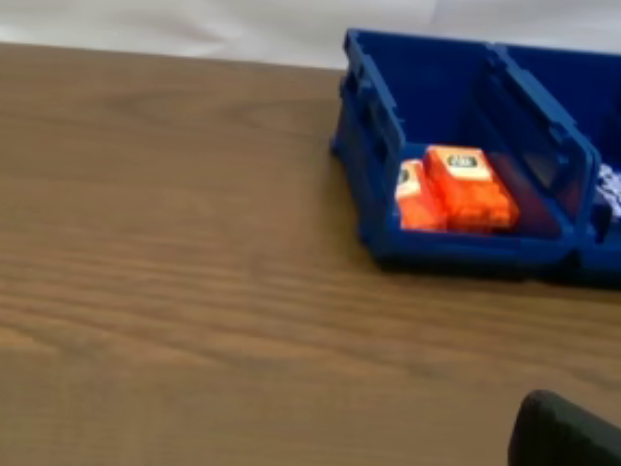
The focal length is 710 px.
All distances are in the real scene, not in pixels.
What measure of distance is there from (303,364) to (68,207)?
16.7 cm

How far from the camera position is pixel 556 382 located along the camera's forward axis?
0.371 meters

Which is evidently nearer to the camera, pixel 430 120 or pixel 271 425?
pixel 271 425

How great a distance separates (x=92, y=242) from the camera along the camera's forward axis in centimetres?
38.1

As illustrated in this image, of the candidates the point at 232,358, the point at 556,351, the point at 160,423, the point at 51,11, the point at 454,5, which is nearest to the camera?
the point at 160,423

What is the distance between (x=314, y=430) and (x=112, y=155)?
0.774ft

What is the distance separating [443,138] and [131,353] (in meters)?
0.299

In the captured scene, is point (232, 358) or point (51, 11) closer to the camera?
point (232, 358)

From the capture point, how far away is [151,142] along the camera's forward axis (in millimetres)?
479

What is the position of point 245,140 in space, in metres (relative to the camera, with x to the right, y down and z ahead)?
(-0.047, -0.066, 0.505)

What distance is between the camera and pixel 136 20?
577 mm

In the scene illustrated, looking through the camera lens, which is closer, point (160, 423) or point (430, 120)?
point (160, 423)

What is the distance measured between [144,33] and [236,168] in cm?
19.4

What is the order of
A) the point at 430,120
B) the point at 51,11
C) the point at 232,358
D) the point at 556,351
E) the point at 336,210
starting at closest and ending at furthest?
the point at 232,358 → the point at 556,351 → the point at 336,210 → the point at 430,120 → the point at 51,11

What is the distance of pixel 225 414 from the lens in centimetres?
31.0

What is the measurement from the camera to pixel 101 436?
286 millimetres

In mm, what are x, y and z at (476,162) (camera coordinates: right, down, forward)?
(95, -43, 448)

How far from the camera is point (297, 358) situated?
0.345 metres

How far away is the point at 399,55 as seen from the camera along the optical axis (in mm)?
492

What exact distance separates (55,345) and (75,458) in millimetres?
62

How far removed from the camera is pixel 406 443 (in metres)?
0.321

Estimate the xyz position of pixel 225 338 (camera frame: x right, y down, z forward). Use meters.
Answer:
(-0.042, 0.051, 0.345)

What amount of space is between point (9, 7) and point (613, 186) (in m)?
0.468
